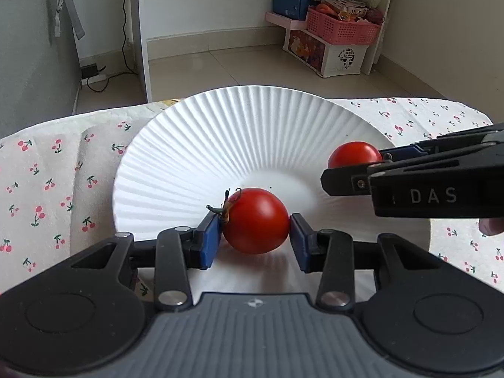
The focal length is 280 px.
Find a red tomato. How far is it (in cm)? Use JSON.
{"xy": [256, 220], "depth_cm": 13.7}
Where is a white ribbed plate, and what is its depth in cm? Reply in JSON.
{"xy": [226, 137], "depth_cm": 22.2}
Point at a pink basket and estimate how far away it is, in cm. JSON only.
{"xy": [341, 25], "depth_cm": 92.7}
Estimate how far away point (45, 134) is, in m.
0.23
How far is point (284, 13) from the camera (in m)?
1.13
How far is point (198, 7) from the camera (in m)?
1.05
